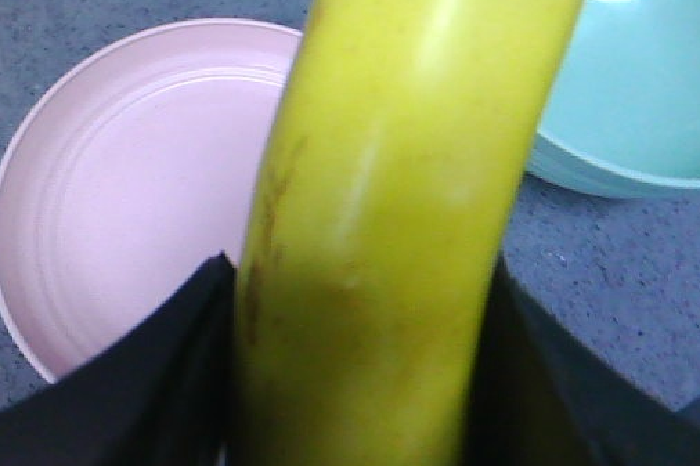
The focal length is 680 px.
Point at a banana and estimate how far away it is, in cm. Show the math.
Location: (446, 4)
Edges: (266, 149), (507, 213)
Size in the image = √((507 − 266)² + (213 − 149)²) = 249 px
True size ≈ 3.6 cm
Distance = focal length × true size ÷ size in the image = 680 × 3.6 ÷ 249 = 9.8 cm
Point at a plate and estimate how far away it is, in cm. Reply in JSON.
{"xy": [123, 184], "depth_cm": 32.5}
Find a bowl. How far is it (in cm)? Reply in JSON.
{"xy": [679, 91], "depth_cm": 37.1}
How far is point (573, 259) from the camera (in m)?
0.349
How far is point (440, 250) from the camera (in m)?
0.092
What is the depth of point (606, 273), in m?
0.349
